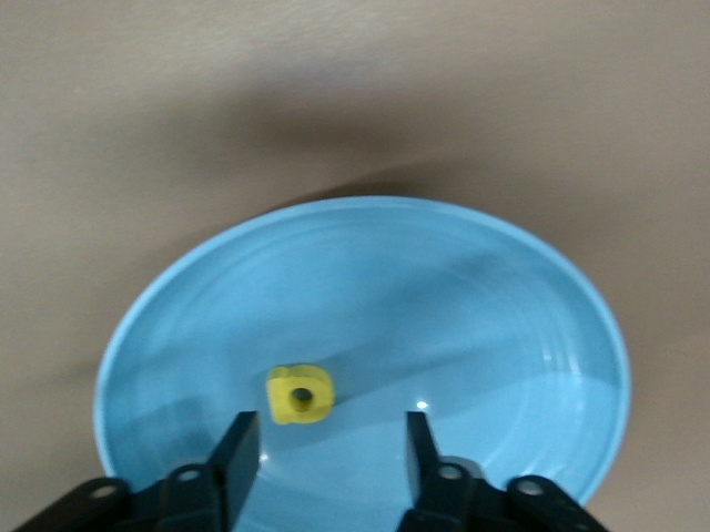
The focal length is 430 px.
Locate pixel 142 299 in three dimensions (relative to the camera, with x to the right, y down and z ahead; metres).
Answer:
(-0.067, 0.009, 0.132)

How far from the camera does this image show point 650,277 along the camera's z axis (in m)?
0.17

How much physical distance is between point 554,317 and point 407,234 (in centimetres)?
6.4

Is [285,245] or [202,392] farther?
[202,392]

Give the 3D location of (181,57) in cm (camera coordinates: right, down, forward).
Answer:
(-5.4, -6.5, 12.9)

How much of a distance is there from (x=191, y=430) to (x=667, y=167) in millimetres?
207

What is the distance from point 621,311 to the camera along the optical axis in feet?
0.58

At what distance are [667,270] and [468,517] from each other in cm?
13.3

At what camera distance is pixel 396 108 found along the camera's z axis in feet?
0.46

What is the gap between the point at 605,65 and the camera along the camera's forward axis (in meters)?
0.14

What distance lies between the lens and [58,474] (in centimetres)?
19.0

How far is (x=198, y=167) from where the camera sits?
14.2cm

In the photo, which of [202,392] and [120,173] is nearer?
[120,173]

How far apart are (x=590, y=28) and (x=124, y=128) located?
0.494 feet

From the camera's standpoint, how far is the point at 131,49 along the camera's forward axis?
0.418 ft

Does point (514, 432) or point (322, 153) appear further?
point (514, 432)

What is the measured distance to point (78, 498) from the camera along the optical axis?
0.336 feet
